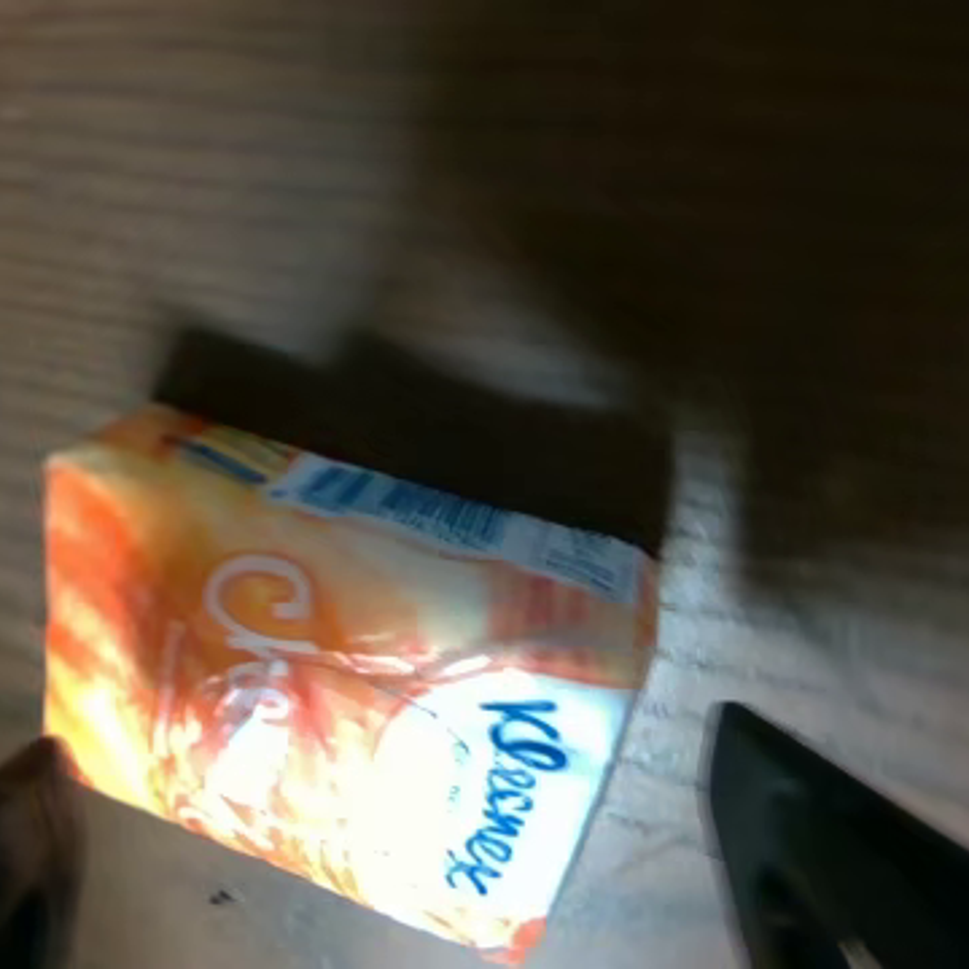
The estimated width of the orange packet is 71 mm.
